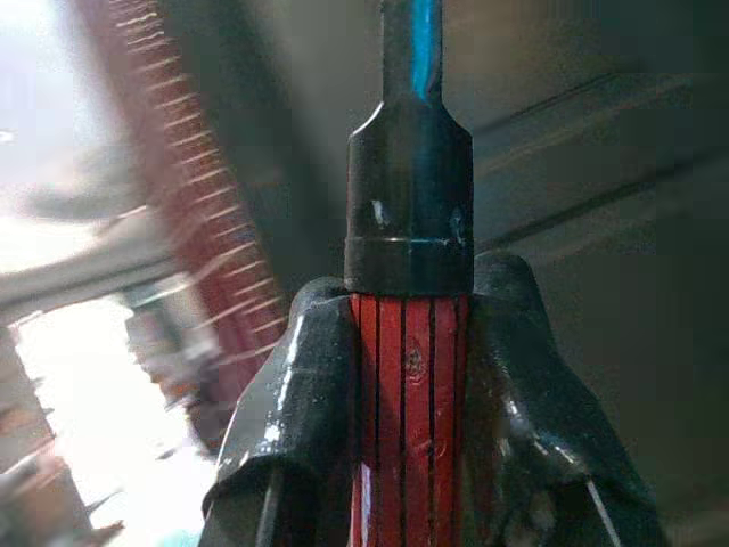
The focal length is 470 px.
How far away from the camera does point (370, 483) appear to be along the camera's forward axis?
7.9 cm

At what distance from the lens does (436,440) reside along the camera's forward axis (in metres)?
0.07

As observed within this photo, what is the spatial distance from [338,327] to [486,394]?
2.4cm

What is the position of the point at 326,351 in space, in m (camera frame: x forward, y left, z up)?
(0.068, 0.006, -0.011)

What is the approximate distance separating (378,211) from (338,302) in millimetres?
17

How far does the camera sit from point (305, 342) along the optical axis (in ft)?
0.23

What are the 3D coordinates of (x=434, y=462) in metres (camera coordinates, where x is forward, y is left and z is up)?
(0.075, -0.011, -0.030)

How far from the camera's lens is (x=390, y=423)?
7.5 centimetres

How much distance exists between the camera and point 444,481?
76 millimetres

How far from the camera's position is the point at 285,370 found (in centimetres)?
6.5

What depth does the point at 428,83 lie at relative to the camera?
0.07 m

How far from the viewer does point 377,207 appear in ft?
0.24

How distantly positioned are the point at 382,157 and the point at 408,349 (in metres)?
0.03

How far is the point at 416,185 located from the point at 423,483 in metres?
0.05

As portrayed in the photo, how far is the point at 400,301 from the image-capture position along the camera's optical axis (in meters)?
0.07

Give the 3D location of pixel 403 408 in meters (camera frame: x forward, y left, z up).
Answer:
(0.073, -0.006, -0.021)
